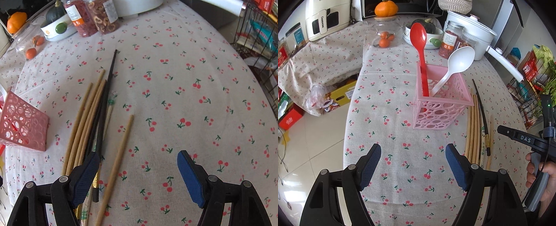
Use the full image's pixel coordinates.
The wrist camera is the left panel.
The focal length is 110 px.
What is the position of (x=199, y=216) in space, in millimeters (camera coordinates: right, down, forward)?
(71, 120, 107)

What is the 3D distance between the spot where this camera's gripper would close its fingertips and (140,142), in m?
0.028

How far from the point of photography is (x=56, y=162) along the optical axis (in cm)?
16.2

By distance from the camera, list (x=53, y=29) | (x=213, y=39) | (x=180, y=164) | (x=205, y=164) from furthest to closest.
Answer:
(x=53, y=29)
(x=213, y=39)
(x=205, y=164)
(x=180, y=164)

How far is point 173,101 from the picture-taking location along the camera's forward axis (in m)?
0.169

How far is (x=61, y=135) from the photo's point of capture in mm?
177

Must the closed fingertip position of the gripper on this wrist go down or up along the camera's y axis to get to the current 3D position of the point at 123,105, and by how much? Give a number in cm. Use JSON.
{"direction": "up", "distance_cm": 5.3}

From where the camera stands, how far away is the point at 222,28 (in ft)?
2.036

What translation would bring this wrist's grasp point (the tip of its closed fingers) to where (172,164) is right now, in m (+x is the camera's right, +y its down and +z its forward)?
(0.037, 0.019, 0.011)

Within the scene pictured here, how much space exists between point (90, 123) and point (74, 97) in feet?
0.221

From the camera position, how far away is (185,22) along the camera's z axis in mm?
233

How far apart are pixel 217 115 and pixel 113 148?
5.70 inches

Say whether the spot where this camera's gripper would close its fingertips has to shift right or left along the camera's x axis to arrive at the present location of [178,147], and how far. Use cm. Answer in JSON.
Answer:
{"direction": "right", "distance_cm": 4.5}

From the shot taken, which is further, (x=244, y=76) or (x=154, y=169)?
(x=244, y=76)

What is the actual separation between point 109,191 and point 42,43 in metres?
0.511

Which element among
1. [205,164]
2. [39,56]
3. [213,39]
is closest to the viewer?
[205,164]

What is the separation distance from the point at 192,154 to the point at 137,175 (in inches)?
2.73

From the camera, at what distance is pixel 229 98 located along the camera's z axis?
15.5cm

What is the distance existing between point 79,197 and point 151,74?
0.592 feet

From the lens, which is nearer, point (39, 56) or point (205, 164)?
point (205, 164)

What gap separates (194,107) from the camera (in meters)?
0.161

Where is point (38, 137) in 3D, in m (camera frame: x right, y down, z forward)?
(-0.167, 0.035, 0.162)

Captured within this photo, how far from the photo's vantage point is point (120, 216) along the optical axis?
12.4 centimetres

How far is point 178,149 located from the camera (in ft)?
0.477

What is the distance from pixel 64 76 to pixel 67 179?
0.747 feet

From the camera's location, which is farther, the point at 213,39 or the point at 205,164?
the point at 213,39

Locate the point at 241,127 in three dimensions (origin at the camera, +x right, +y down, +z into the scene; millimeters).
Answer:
(142, 15, 137)
